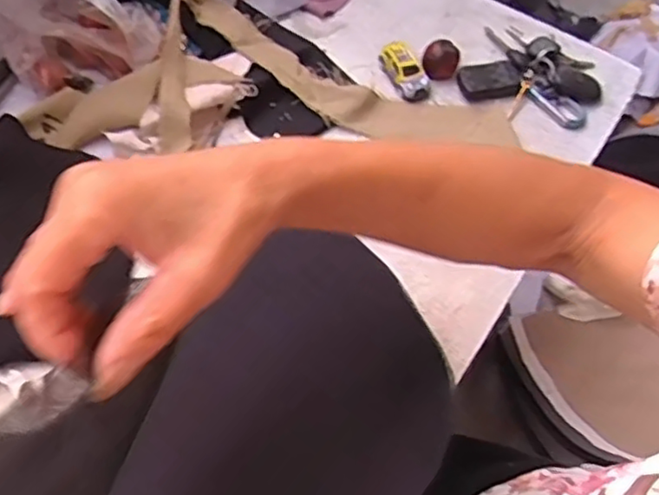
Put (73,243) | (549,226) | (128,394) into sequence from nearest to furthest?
(73,243)
(128,394)
(549,226)

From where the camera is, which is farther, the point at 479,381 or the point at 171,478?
the point at 479,381

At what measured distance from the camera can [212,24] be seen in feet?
2.086

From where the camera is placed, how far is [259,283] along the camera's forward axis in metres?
0.404

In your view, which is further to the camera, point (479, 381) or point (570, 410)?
point (479, 381)

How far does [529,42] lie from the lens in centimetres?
65.7

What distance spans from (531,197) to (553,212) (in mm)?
16

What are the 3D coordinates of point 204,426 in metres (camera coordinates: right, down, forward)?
(-0.072, 0.102, 0.364)

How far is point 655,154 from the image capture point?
3.257ft

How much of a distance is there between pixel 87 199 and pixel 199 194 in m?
0.039

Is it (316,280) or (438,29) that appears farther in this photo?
(438,29)

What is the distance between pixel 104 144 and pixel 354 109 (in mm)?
227

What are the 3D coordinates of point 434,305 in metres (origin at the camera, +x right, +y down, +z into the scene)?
(0.084, 0.047, 0.522)

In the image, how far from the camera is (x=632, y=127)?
1.078 metres

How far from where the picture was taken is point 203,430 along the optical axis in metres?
0.364

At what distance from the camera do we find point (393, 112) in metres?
0.614

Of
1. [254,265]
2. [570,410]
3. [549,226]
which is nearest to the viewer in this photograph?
[549,226]

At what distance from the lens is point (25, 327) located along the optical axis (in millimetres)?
227

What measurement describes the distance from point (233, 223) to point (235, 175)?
0.020 meters

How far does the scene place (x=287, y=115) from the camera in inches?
24.21

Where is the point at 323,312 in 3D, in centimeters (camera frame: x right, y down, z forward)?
(-0.4, 4.1, 40.2)

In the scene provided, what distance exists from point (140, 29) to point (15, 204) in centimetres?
18.1

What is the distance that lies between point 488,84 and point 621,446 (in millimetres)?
437
